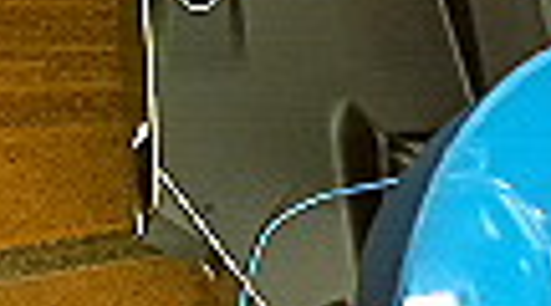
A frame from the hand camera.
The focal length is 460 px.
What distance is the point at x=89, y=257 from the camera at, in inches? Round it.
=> 28 inches or so.
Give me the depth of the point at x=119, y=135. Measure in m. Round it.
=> That's 0.72 meters.
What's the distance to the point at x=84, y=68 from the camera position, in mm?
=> The depth is 709 millimeters.
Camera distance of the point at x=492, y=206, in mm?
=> 180 millimeters.
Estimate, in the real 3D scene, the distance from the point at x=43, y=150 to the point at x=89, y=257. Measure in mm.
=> Straight line: 176 millimeters.
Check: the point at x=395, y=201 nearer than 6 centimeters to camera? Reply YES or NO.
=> NO
